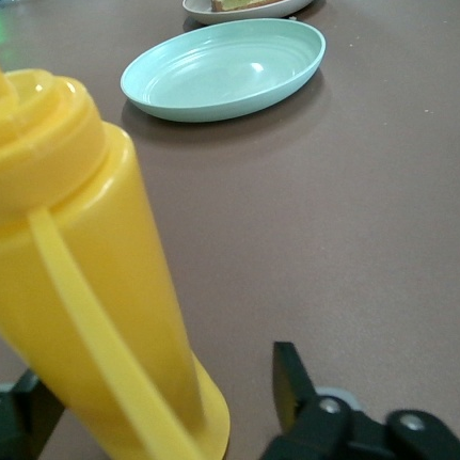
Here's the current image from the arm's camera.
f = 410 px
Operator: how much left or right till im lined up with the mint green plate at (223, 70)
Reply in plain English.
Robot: The left/right displacement of the mint green plate at (223, 70) relative to the tool tip is 3.4 cm to the right.
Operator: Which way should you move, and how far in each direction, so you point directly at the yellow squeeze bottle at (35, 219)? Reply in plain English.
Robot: Getting the TCP in line with the yellow squeeze bottle at (35, 219) takes 1.7 cm to the left and 6.8 cm up.
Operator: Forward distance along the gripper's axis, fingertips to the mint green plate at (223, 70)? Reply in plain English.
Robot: The mint green plate at (223, 70) lies ahead of the gripper tips, along the gripper axis, by 27.7 cm.
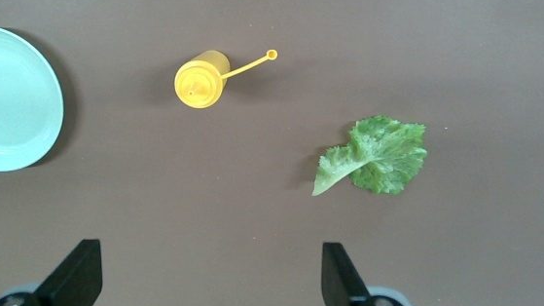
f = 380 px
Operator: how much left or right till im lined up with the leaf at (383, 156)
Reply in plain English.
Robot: The left/right displacement of the leaf at (383, 156) relative to the tool tip is 20.9 cm to the right.
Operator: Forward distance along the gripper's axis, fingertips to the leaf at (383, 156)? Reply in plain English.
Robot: The leaf at (383, 156) lies ahead of the gripper tips, along the gripper axis, by 34.0 cm.
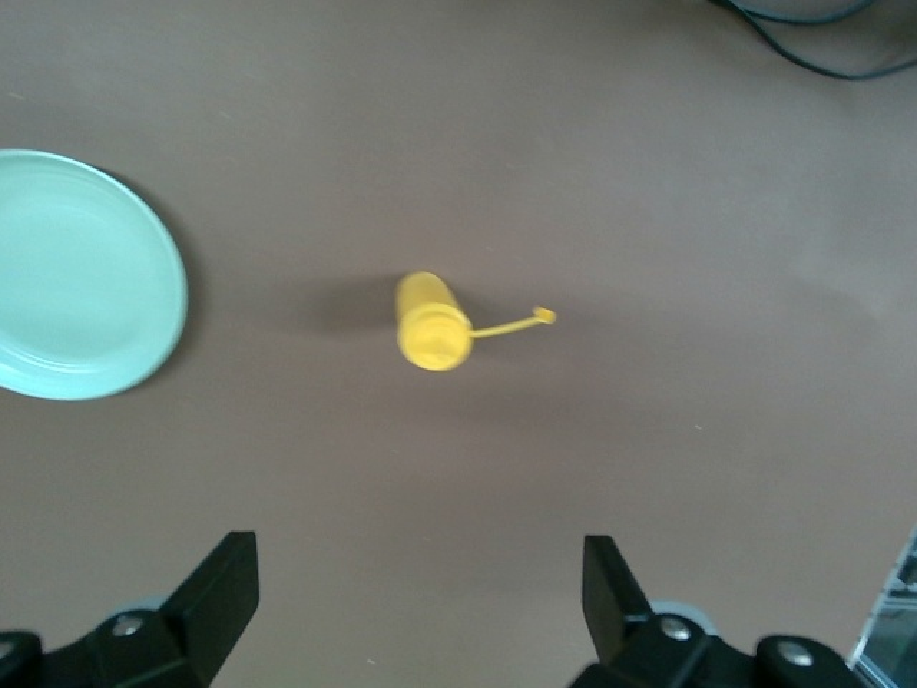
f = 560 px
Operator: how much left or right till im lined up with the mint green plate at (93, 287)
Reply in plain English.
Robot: The left/right displacement of the mint green plate at (93, 287) relative to the tool tip is 29.2 cm to the left.
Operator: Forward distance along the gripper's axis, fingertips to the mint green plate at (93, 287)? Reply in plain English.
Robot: The mint green plate at (93, 287) lies ahead of the gripper tips, along the gripper axis, by 30.5 cm.
